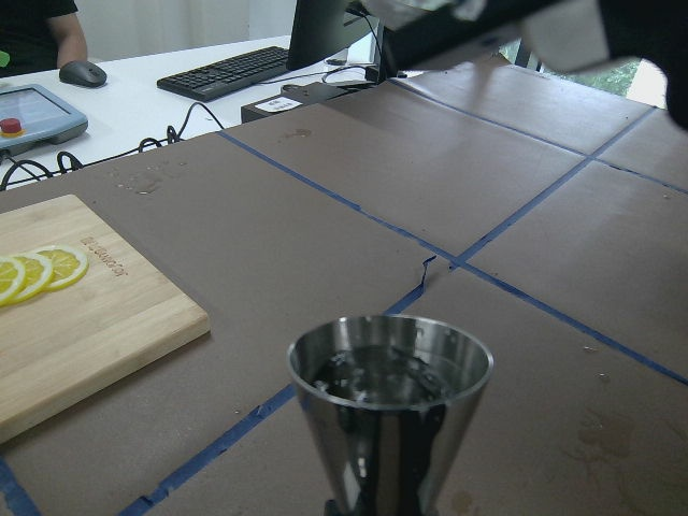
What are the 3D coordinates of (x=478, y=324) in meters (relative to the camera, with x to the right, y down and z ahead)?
(0.116, 0.055, 0.433)

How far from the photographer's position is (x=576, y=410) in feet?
1.204

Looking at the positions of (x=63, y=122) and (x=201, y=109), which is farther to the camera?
(x=201, y=109)

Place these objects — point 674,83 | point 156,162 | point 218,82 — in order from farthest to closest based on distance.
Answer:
point 218,82 > point 156,162 > point 674,83

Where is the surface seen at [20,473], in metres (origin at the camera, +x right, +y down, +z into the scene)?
(-0.189, 0.124, 0.289)

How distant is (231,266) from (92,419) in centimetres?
18.2

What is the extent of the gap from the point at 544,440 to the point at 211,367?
0.789ft

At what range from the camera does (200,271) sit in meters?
0.454

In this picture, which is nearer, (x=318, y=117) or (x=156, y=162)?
(x=156, y=162)

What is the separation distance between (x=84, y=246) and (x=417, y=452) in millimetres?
415

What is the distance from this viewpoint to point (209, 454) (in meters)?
0.311

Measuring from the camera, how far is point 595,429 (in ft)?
1.162

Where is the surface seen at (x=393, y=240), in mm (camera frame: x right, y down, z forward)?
(52, -22, 526)

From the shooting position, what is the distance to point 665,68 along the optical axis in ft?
0.233

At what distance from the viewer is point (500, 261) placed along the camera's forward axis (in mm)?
514

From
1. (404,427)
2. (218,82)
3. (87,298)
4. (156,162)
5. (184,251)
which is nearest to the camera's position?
(404,427)

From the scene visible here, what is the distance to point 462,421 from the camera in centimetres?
10.9

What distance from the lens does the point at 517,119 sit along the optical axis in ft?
2.858

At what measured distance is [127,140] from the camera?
0.881m

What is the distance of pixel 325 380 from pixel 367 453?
0.095ft

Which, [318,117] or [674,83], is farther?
[318,117]

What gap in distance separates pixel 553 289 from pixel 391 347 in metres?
0.393

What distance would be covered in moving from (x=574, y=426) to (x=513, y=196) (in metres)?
0.348
